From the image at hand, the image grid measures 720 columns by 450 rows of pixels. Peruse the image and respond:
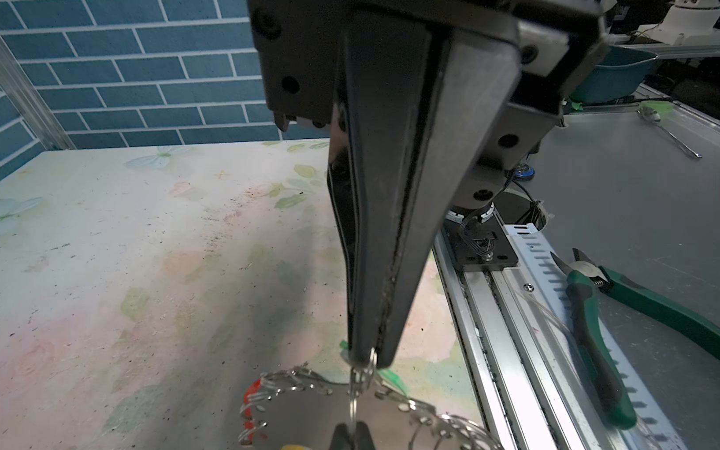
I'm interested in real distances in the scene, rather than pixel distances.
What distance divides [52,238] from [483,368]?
0.560 metres

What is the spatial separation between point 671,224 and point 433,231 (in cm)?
50.4

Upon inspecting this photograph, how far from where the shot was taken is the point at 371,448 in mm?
75

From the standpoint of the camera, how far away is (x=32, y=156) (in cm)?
59.5

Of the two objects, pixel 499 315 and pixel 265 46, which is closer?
pixel 265 46

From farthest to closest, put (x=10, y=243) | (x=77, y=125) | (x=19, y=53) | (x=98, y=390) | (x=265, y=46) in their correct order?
(x=77, y=125) → (x=19, y=53) → (x=10, y=243) → (x=98, y=390) → (x=265, y=46)

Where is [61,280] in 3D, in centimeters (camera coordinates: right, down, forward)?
(-35.4, 6.1, 33.3)

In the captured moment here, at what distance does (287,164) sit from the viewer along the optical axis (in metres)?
0.527

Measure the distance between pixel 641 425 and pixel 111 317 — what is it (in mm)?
483

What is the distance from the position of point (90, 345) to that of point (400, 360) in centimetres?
30.0

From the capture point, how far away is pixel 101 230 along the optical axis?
402 millimetres

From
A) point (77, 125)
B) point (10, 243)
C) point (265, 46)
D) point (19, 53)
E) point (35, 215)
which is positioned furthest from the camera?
point (77, 125)

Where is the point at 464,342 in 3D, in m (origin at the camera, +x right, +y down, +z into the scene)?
(0.100, 0.106, 0.277)

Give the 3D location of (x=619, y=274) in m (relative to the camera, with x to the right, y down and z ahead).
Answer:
(0.261, 0.048, 0.305)

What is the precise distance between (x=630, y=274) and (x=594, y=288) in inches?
3.05

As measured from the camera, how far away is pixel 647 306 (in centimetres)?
28.4

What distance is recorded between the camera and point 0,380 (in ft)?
0.800

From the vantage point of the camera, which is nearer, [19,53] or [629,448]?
[629,448]

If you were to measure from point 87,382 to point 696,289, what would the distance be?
0.601m

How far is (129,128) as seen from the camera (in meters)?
0.643

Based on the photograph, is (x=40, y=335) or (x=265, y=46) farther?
(x=40, y=335)

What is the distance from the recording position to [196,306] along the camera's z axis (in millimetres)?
303

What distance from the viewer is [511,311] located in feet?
0.965
